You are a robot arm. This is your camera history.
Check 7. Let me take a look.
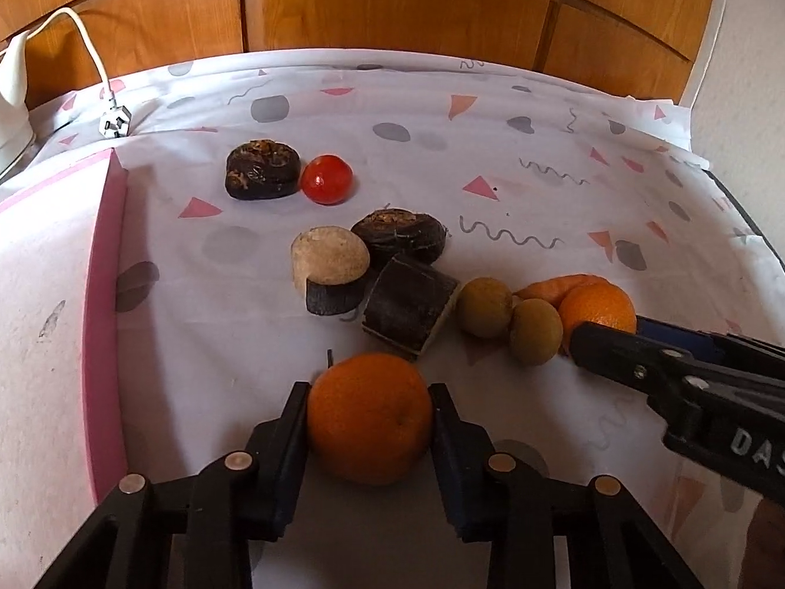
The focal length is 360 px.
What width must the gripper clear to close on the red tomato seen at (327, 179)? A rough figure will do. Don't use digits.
three centimetres
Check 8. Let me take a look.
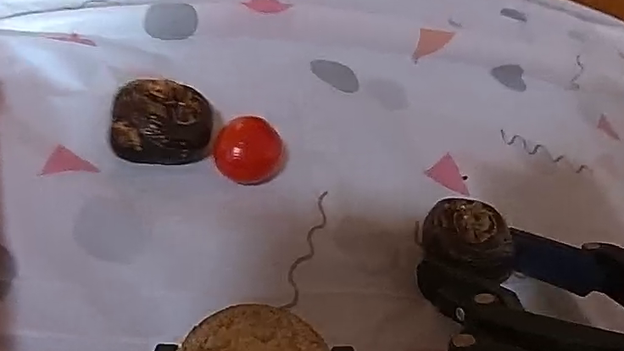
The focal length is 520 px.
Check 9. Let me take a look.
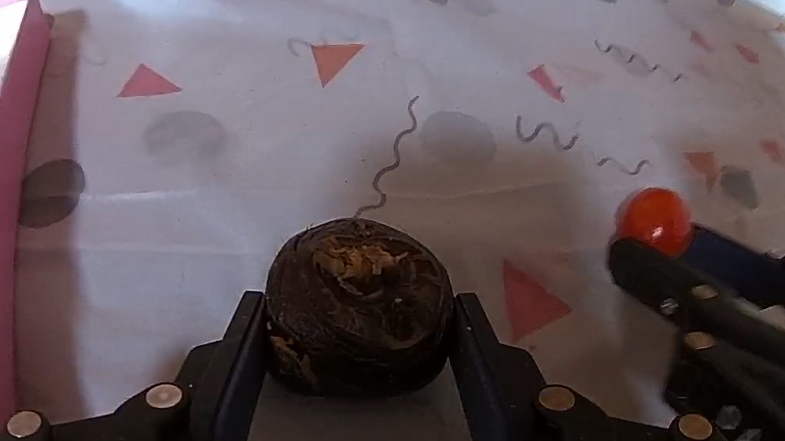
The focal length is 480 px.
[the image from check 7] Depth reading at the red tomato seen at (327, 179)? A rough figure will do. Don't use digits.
nineteen centimetres
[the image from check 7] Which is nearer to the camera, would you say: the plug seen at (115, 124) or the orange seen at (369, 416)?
the orange
